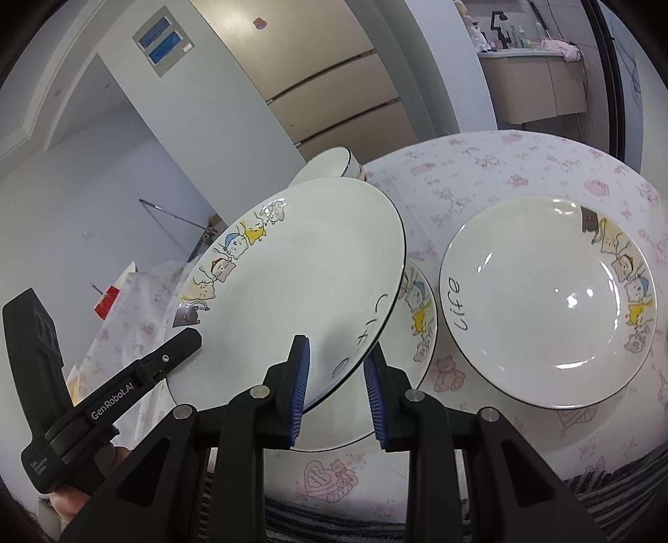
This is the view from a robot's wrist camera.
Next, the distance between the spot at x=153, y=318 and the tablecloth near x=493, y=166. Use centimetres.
Approximately 68.2 centimetres.
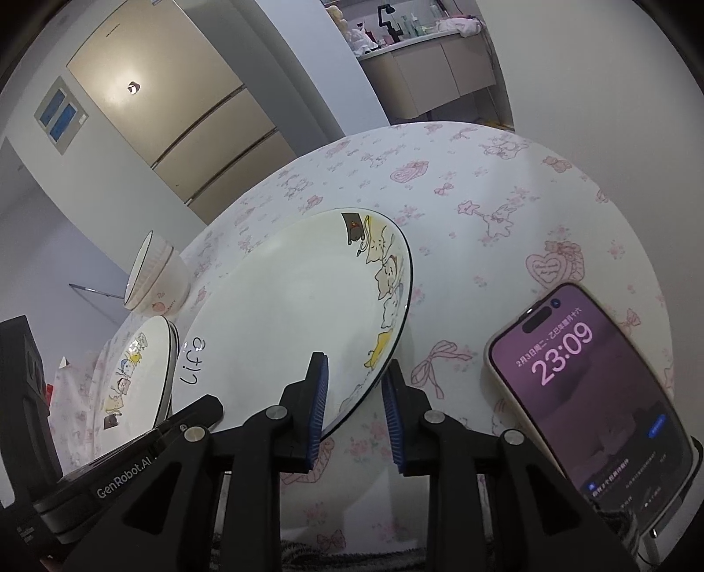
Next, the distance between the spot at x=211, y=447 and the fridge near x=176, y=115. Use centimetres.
Approximately 118.7 centimetres.
